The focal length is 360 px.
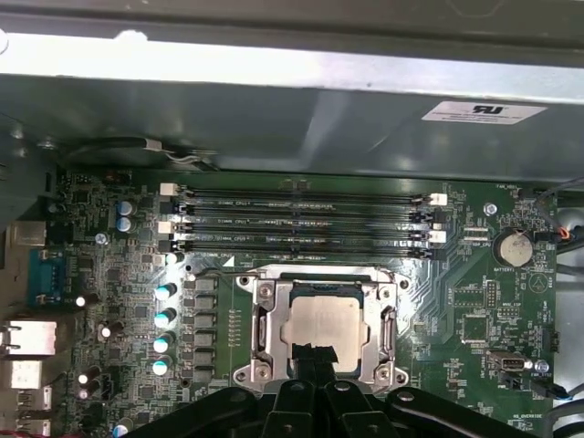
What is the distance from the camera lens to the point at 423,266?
21.9 cm

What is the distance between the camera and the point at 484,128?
4.73 inches

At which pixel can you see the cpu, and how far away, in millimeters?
(323, 325), 207 millimeters

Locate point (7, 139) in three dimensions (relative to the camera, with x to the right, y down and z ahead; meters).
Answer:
(-0.110, -0.033, 0.138)

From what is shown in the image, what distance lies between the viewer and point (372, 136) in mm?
136

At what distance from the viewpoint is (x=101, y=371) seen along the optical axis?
0.682 ft

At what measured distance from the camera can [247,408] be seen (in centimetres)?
10.2

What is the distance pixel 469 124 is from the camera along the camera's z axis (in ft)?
0.385

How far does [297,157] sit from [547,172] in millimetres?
136

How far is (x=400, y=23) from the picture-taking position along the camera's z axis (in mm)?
63

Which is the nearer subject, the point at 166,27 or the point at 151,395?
the point at 166,27

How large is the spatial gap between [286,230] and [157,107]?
11.1 cm

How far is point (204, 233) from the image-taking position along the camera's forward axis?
0.691 feet

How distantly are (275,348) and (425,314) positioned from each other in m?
0.093

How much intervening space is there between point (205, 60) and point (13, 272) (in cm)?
18.4

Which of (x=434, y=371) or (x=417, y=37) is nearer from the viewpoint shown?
(x=417, y=37)

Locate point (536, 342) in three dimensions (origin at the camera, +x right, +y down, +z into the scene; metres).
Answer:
(0.152, 0.074, 0.222)
